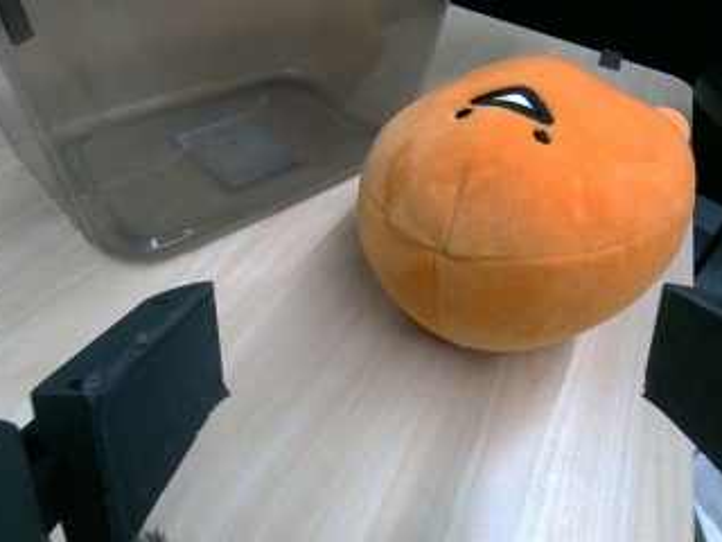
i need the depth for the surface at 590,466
approximately 18.2 centimeters

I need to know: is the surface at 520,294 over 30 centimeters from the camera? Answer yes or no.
no

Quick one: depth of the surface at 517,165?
approximately 14.3 centimeters

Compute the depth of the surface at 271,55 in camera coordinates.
approximately 20.0 centimeters

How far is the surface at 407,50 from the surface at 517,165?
approximately 14.2 centimeters

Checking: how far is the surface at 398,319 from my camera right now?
approximately 22.2 centimeters

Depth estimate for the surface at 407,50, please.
approximately 25.5 centimeters

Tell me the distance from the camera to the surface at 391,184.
approximately 16.4 centimeters

